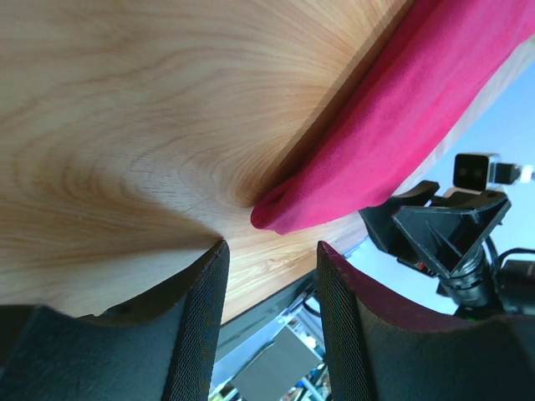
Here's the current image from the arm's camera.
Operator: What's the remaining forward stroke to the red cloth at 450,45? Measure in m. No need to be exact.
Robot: 0.04 metres
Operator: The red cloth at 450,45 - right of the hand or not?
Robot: Yes
